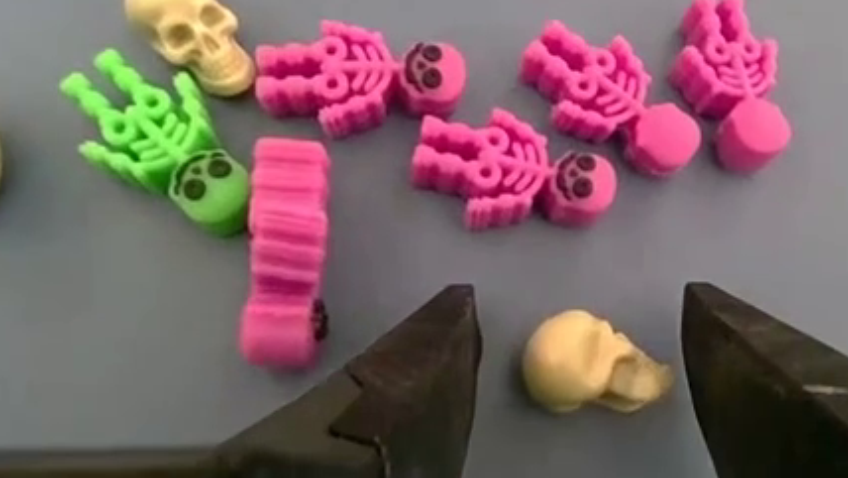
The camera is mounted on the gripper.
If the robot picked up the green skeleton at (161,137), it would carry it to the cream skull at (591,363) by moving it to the right in the frame.
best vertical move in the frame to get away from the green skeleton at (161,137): down
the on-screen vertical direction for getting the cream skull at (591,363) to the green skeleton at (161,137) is up
